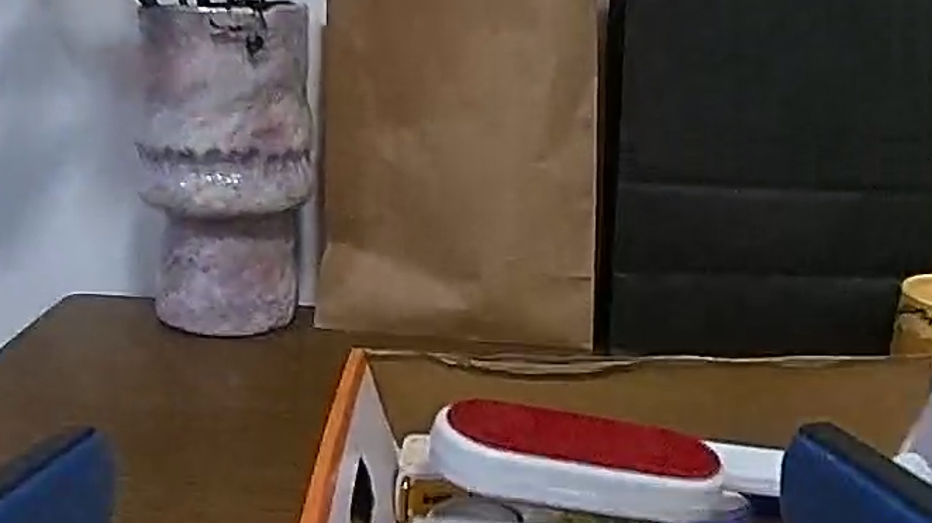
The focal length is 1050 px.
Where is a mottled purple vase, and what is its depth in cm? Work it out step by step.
Pixel: (225, 142)
Opposite edges: (224, 8), (228, 335)
Span in the image = sqrt((228 - 224)^2 + (335 - 8)^2) = 327 px
True span: about 23.8 cm
Depth = focal length * true span / span in the image = 1050 * 23.8 / 327 = 76.4 cm
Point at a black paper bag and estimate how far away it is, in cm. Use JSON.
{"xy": [780, 54], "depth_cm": 70.8}
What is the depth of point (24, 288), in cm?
87.6
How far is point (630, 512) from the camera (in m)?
0.424
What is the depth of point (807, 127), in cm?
71.2
